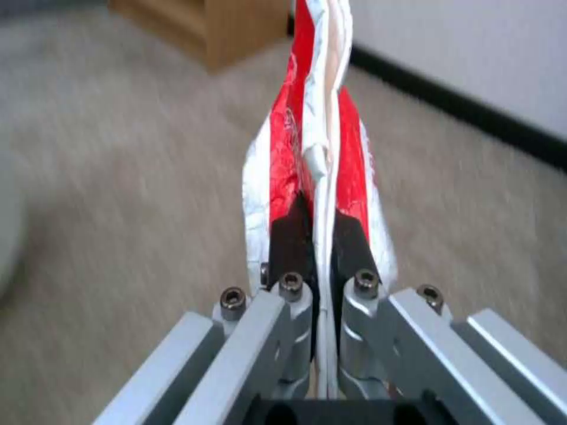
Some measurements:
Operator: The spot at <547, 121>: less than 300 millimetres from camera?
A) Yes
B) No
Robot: B)
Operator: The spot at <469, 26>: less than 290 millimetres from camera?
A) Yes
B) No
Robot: B)
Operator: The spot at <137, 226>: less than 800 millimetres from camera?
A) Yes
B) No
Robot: A)
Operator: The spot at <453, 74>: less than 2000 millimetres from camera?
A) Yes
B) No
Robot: A)
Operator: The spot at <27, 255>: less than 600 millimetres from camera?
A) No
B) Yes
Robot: B)
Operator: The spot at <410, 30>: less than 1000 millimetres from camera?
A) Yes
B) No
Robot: A)
